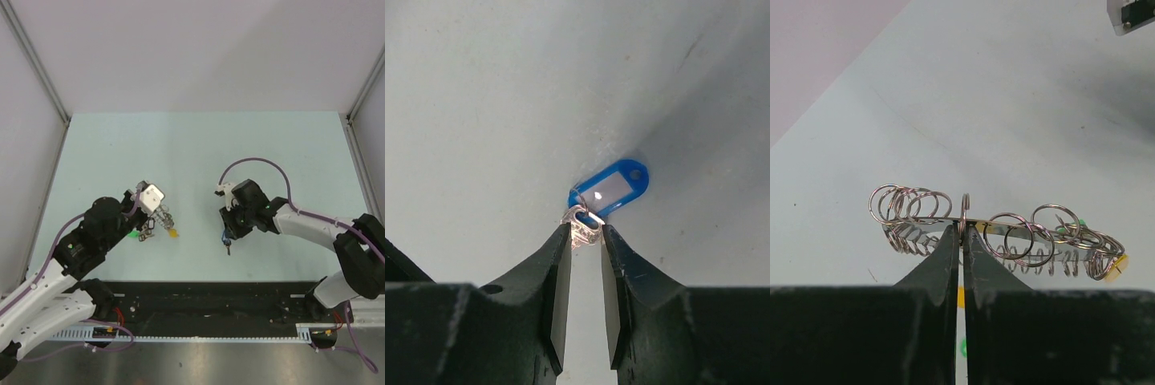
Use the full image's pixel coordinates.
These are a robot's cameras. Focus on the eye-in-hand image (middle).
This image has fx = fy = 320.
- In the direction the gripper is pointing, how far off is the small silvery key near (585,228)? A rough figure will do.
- 2 cm.
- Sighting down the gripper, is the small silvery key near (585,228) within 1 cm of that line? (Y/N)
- N.
